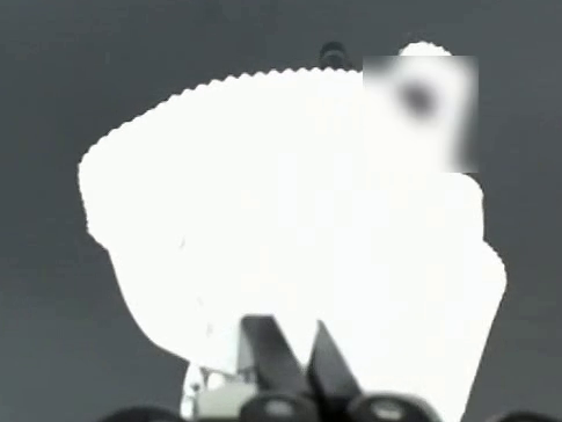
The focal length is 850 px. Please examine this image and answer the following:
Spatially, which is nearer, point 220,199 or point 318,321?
point 318,321

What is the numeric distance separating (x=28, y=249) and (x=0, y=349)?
3.00 inches

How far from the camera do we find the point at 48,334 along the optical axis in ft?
1.676

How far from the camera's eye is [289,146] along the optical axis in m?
0.200

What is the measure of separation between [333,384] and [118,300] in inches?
14.79

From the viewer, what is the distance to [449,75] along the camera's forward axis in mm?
446

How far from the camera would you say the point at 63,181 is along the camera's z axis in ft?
1.544

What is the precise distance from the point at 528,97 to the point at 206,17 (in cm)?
16.3

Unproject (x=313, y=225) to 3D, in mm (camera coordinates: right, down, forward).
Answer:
(7, 3, 189)

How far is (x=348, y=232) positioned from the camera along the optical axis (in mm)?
190

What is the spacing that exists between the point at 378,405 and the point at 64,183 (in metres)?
0.369

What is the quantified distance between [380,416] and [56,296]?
401mm

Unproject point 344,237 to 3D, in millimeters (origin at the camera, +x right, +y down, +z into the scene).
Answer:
(13, 6, 189)

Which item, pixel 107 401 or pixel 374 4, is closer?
pixel 374 4

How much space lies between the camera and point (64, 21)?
436 millimetres

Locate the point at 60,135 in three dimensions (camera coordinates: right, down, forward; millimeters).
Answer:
(-121, -42, 460)

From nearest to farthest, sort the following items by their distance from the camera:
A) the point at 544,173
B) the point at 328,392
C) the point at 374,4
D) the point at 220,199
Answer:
the point at 328,392, the point at 220,199, the point at 374,4, the point at 544,173

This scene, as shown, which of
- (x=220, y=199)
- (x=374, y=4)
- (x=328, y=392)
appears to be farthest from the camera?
(x=374, y=4)

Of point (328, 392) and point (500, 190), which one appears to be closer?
point (328, 392)

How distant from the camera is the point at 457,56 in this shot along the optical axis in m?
0.442

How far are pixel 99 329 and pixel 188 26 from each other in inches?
7.55

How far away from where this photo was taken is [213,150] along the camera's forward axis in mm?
198

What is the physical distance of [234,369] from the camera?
17.1 centimetres
